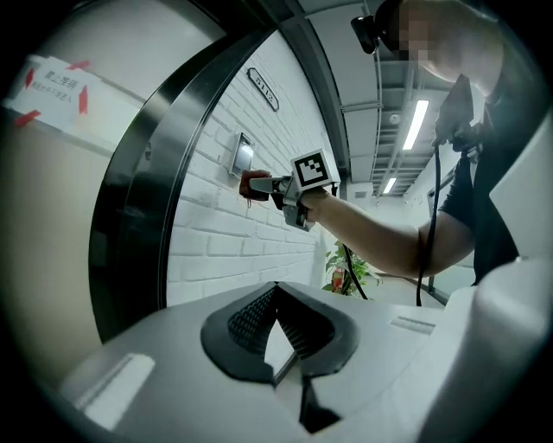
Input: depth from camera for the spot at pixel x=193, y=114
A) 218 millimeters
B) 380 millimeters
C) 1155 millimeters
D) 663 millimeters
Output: A
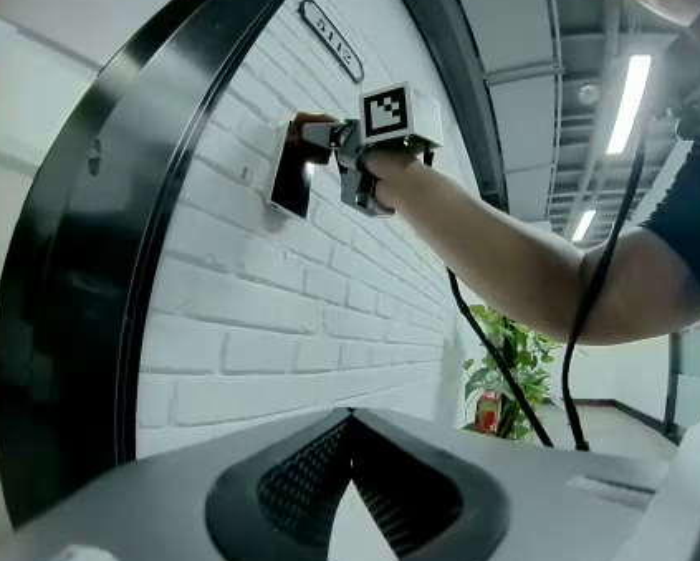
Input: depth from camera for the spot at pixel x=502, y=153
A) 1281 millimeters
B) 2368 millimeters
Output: B
